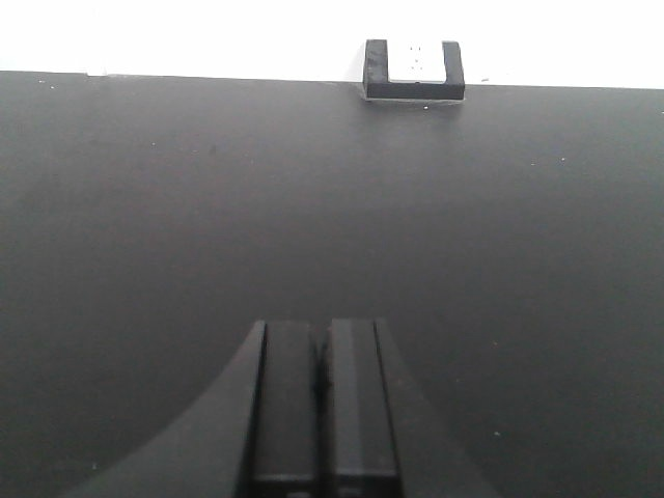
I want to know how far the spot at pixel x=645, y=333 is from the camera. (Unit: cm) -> 34.5 cm
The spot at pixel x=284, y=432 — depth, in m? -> 0.084 m
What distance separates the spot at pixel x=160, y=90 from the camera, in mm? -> 764 mm
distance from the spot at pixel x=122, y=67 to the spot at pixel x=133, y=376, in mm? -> 660 mm
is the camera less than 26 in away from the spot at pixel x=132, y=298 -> yes
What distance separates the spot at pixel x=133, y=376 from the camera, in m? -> 0.301 m
